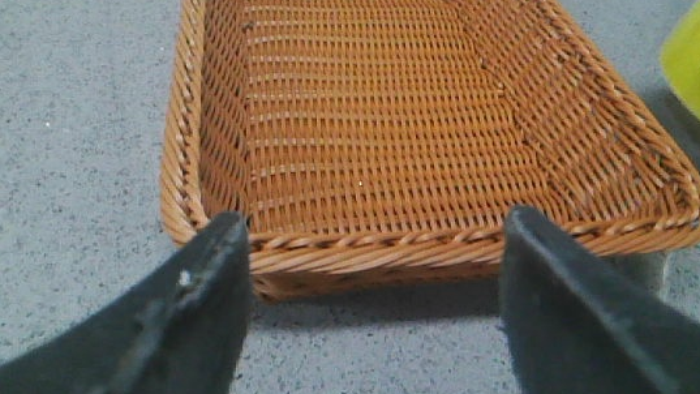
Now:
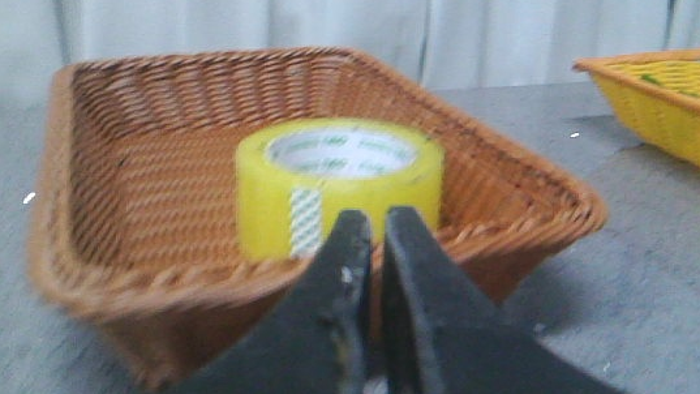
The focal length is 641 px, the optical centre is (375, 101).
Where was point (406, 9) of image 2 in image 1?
out of view
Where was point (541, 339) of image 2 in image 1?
hidden
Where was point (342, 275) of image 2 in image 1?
on the gripper
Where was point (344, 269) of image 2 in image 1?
on the gripper
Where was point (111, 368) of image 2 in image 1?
hidden
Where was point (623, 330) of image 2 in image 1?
[693, 308]
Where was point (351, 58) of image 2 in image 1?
out of view
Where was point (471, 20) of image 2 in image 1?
out of view
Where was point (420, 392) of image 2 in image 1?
on the gripper
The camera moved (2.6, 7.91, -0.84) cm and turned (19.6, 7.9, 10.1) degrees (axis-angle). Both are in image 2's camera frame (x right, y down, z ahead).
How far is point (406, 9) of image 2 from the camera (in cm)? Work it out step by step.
Same point in image 1: out of view, so can't triangulate
Depth by eye ≈ 66.0 cm
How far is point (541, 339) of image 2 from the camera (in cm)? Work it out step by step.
Same point in image 1: hidden, so can't triangulate
Depth by eye ≈ 30.3 cm
